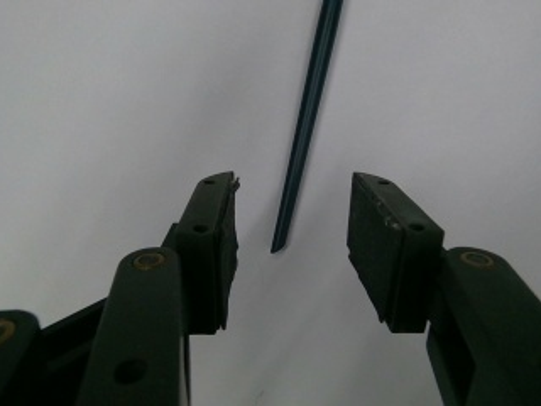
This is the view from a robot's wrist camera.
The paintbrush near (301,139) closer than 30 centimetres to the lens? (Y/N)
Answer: Y
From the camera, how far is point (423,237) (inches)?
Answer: Close to 3.0 inches.
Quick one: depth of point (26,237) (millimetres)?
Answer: Estimated at 164 millimetres.
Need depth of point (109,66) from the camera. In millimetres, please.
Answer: 157 millimetres, roughly.
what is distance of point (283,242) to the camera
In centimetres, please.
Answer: I'd say 15.0 centimetres.
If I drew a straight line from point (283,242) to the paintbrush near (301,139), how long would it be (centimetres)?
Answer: Around 4.2 centimetres.
